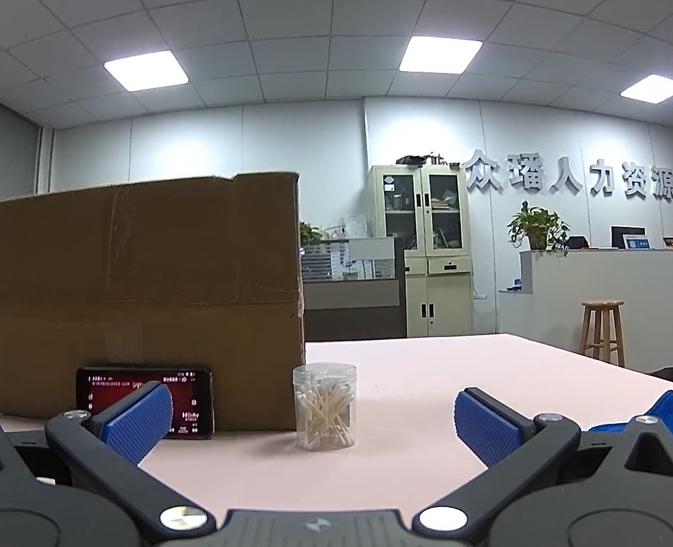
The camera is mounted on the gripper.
Which one is closer up, point (548,20) or point (324,203)?
point (548,20)

Can you tell if point (546,180) is closer to the camera than point (631,526)? Return a boolean.
false

How far away from the viewer does point (76,163) sit?
4.01 meters

Depth to point (372,60), please.
3.47 meters

